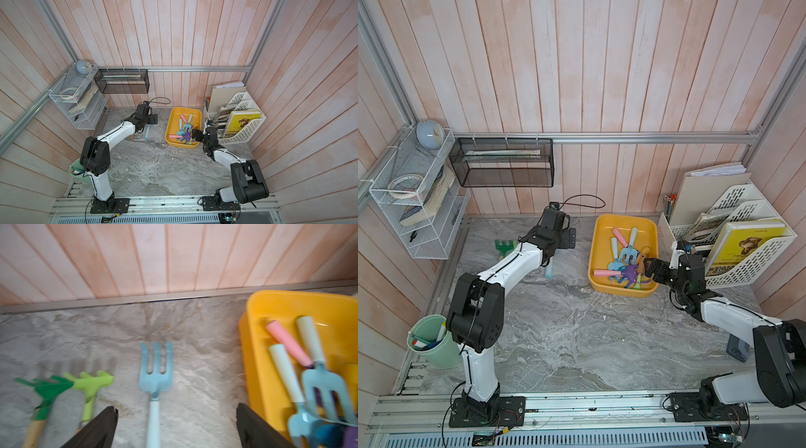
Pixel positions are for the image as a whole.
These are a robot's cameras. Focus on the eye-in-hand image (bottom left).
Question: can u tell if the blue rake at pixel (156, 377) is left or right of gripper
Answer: left

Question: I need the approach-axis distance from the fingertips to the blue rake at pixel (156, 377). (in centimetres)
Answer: 12.2 centimeters

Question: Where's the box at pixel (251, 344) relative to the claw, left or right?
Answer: right

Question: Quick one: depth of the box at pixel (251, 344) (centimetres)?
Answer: 20.7 centimeters

